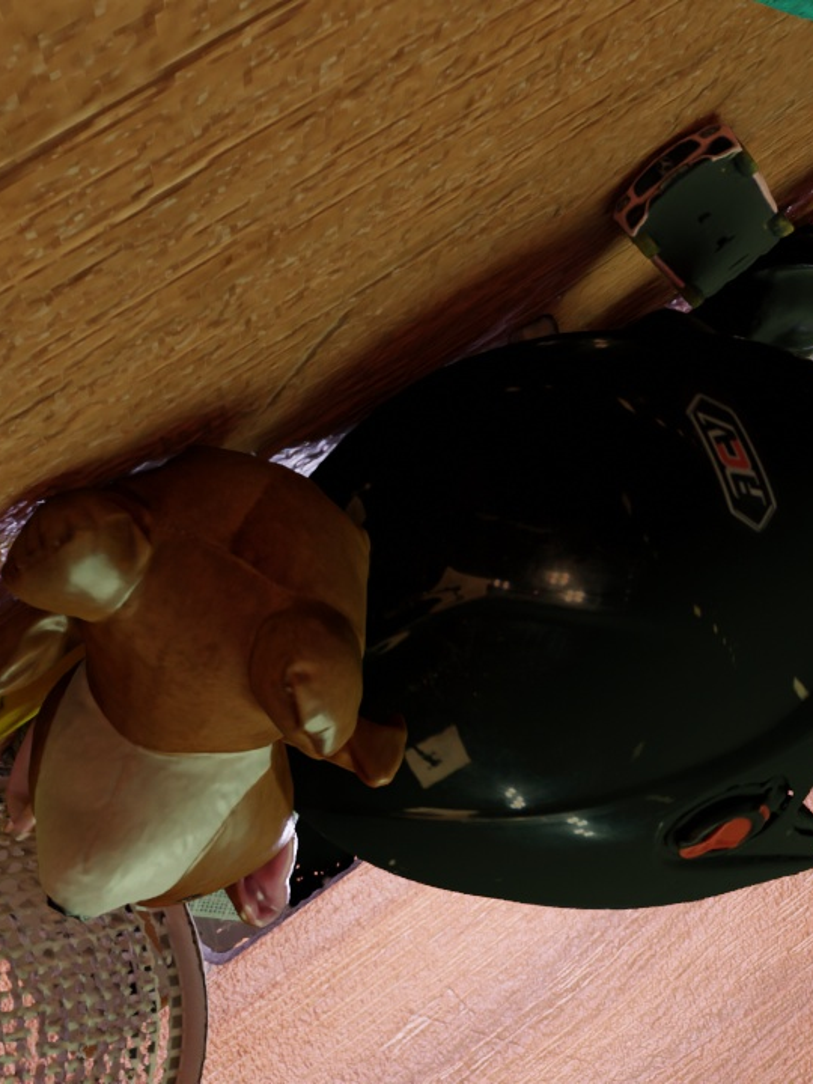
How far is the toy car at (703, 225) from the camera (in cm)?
54.3
